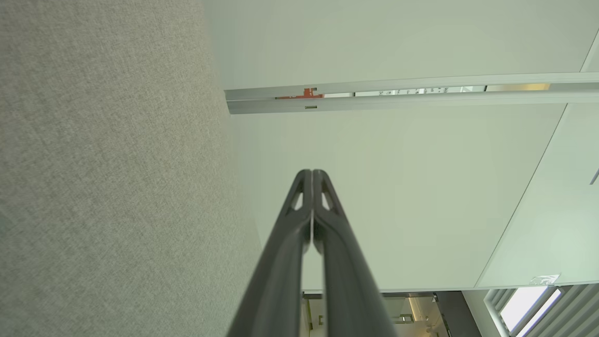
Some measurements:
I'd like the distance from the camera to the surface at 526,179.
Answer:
about 815 millimetres
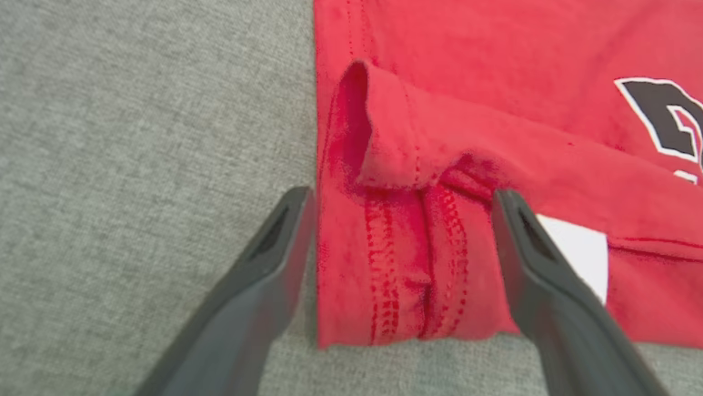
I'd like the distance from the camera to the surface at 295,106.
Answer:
about 130 millimetres
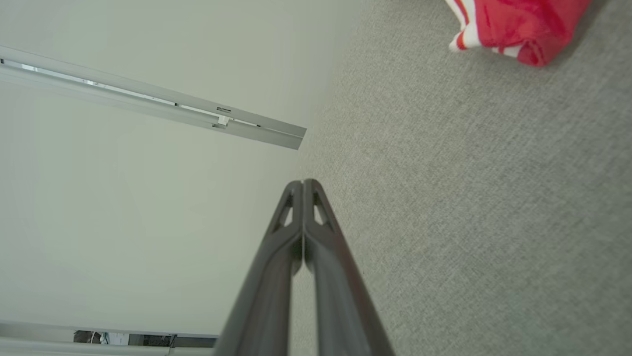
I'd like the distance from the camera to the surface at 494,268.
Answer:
about 143 millimetres
